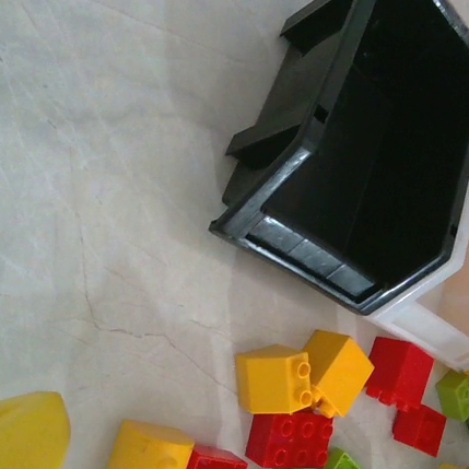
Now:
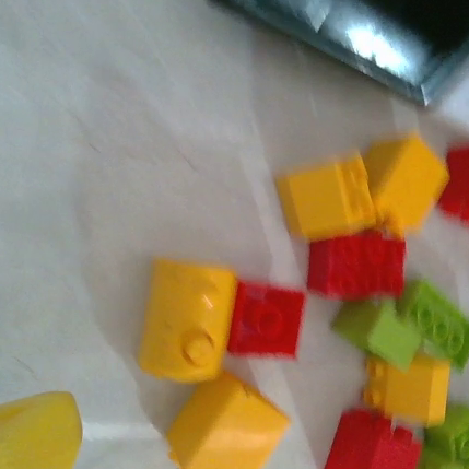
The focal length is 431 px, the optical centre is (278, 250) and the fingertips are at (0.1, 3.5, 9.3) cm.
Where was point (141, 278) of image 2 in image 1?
[108, 437]
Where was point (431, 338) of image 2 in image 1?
out of view
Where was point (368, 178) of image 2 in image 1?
[311, 370]
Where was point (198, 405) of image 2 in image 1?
out of view
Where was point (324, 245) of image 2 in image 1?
[266, 419]
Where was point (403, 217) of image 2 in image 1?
[335, 402]
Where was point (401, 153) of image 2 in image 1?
[339, 349]
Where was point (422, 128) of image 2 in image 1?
[358, 324]
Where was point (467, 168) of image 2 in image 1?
[389, 358]
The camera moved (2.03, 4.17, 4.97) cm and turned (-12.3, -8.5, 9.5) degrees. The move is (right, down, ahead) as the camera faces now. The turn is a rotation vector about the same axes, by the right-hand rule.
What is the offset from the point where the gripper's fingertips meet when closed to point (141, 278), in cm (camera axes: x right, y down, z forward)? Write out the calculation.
Match in image 1: (108, 437)
Lens distortion: small
Corrected for the turn = (108, 437) rotated by (12.3, 8.5, -9.5) degrees = (209, 347)
Disparity in y = 347 - 278 = 69 px
Pixels from centre = 347 - 250 = 97 px
Depth = (focal length · move down - pixels from centre · move ahead) / disparity = (431 · 4.17 - 97 · 4.97) / 69 = (1797.27 - 482.09) / 69 = 1315.18 / 69 = 19.1 cm
Right of the camera = (x - centre x) · depth / focal length = (141 - 278) · 19.1 / 431 = -6.1 cm
Down from the camera = (y - centre y) · depth / focal length = (278 - 250) · 19.1 / 431 = 1.2 cm
From the fingertips = (right, down, depth) - fingertips = (-6.1, 1.2, 19.1) - (0.1, 3.5, 9.3) = (-6.2, -2.3, 9.8) cm
Would closing now pinch that exact spot? no
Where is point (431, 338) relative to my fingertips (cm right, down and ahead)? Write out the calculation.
Match in image 1: out of view, so can't triangulate
Depth ≈ 25.1 cm
Right of the camera = (x - centre x) · depth / focal length = (431 - 278) · 25.1 / 431 = 8.9 cm
Down from the camera = (y - centre y) · depth / focal length = (338 - 250) · 25.1 / 431 = 5.1 cm
From the fingertips = (right, down, depth) - fingertips = (8.9, 5.1, 25.1) - (0.1, 3.5, 9.3) = (8.8, 1.6, 15.8) cm
Would closing now pinch that exact spot? no
